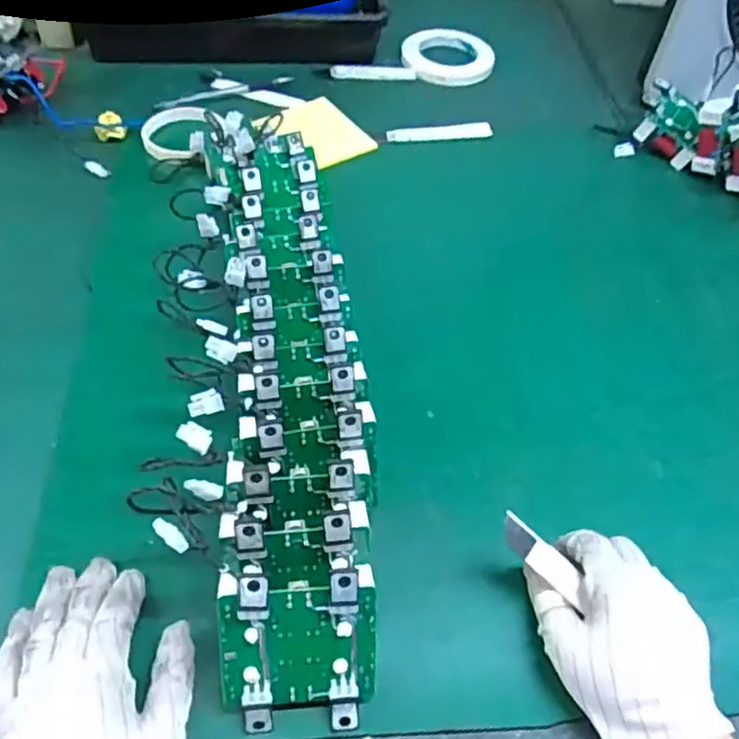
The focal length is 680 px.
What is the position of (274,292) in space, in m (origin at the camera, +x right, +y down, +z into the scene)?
(-0.071, -0.058, 0.507)

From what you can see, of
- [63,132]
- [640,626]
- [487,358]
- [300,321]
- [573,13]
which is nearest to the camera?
[640,626]

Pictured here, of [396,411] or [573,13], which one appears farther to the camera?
[573,13]

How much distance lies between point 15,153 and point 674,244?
69.1cm

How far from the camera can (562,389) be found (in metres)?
0.561

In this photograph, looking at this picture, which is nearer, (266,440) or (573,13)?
(266,440)

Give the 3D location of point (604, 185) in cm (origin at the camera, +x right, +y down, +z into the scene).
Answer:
(26.1, -20.5, 75.4)

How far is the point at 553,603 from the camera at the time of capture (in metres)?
0.411

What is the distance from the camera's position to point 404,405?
53.1 centimetres

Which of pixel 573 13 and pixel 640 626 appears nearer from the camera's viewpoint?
pixel 640 626

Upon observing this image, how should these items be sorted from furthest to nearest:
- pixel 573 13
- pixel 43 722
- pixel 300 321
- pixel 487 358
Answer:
pixel 573 13 > pixel 487 358 > pixel 300 321 > pixel 43 722

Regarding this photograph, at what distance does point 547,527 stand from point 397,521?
104 millimetres

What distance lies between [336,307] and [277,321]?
4.4cm

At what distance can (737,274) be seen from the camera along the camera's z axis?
2.172 ft

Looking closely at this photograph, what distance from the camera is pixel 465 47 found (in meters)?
0.884

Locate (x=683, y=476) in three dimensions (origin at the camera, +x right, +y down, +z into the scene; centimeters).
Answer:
(23.4, 8.0, 50.7)

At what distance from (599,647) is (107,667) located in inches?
10.52

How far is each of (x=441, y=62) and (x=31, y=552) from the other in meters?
0.734

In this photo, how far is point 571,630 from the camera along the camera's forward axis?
1.285 ft

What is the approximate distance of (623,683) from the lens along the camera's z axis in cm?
36.5

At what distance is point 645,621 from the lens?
0.387 meters

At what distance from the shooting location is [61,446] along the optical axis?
499 millimetres

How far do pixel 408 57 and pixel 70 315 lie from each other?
0.550m
